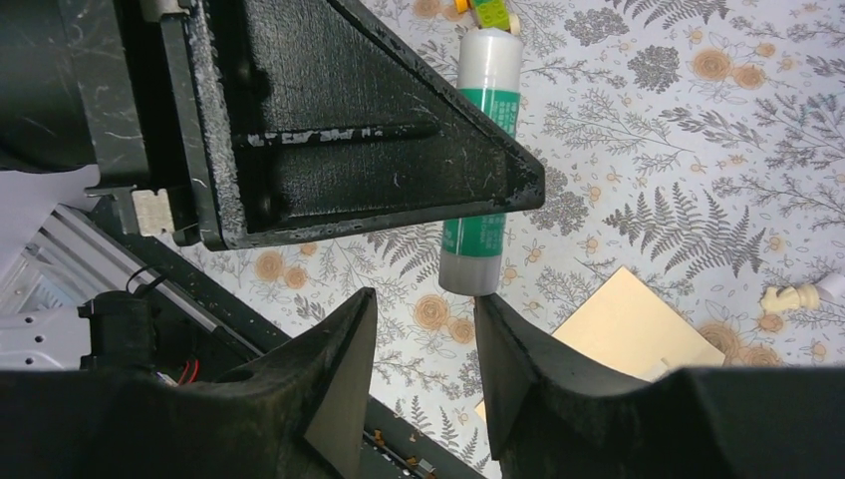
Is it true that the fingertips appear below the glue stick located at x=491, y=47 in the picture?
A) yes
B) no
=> A) yes
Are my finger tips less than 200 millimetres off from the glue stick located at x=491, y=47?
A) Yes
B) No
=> A) Yes
